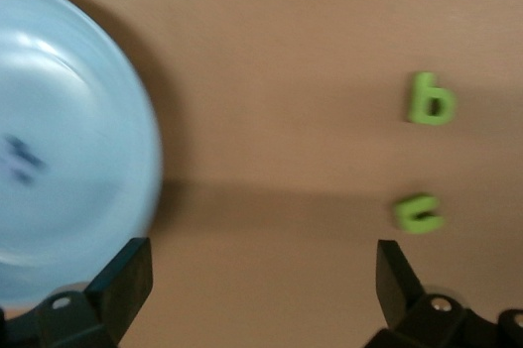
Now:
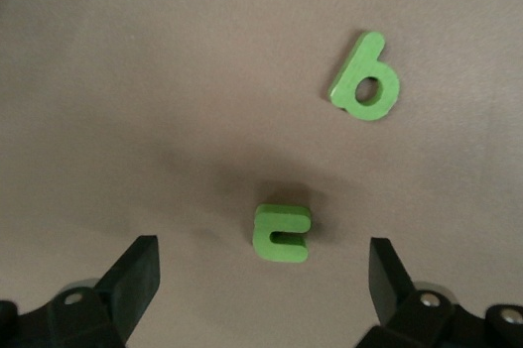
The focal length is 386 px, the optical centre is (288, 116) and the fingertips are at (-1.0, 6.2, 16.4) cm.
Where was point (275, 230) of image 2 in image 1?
[412, 213]
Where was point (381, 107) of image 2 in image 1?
[448, 113]
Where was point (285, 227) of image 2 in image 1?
[416, 210]
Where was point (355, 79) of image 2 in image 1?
[425, 104]
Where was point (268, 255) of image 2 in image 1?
[415, 230]
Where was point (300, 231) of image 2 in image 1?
[427, 208]
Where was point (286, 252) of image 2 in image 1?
[425, 224]
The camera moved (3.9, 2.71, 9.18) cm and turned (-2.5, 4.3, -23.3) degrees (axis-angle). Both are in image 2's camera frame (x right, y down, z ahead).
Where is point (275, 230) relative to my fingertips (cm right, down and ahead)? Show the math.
Same point in image 1: (412, 213)
Lens distortion: small
Corrected for the turn = (412, 213) rotated by (2.5, -4.3, 23.3) degrees = (337, 228)
Parallax in x = 337 - 275 = 62 px
Pixels from centre = 337 - 288 = 49 px
Depth = (focal length * move right - pixels from centre * move ahead) / parallax = (386 * 3.9 - 49 * 9.18) / 62 = (1505.4 - 449.82) / 62 = 1055.58 / 62 = 17.0 cm
Right of the camera = (x - centre x) * depth / focal length = (275 - 288) * 17.0 / 386 = -0.6 cm
Down from the camera = (y - centre y) * depth / focal length = (230 - 116) * 17.0 / 386 = 5.0 cm
Offset = (right, down, depth) - fingertips = (-0.6, 5.0, 17.0) - (-1.0, 6.2, 16.4) = (0.4, -1.2, 0.6) cm
Between the fingers? maybe
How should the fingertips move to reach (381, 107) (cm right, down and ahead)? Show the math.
Same point in image 1: (448, 113)
Lens distortion: small
Corrected for the turn = (448, 113) rotated by (2.5, -4.3, 23.3) degrees = (407, 153)
Parallax in y = 153 - 107 = 46 px
Pixels from centre = 153 - 116 = 37 px
Depth = (focal length * move down - pixels from centre * move ahead) / parallax = (386 * 2.71 - 37 * 9.18) / 46 = (1046.06 - 339.66) / 46 = 706.4 / 46 = 15.4 cm
Right of the camera = (x - centre x) * depth / focal length = (381 - 288) * 15.4 / 386 = 3.7 cm
Down from the camera = (y - centre y) * depth / focal length = (107 - 116) * 15.4 / 386 = -0.4 cm
Offset = (right, down, depth) - fingertips = (3.7, -0.4, 15.4) - (-1.0, 6.2, 16.4) = (4.7, -6.6, -1.0) cm
Between the fingers? no
